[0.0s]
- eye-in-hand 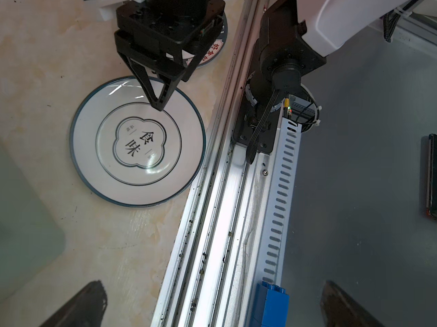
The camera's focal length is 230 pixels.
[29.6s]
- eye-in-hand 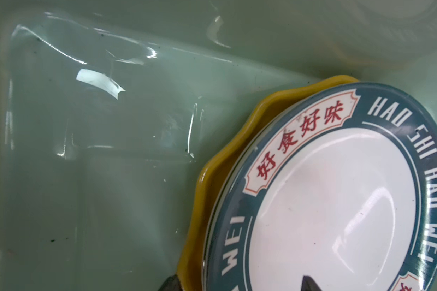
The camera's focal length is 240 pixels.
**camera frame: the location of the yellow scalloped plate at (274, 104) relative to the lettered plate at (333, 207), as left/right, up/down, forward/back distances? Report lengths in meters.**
0.040 to the left, then 0.055 up, then 0.023 back

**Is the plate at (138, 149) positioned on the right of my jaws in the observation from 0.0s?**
Nope.

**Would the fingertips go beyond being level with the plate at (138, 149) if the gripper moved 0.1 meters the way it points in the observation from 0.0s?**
Nope.

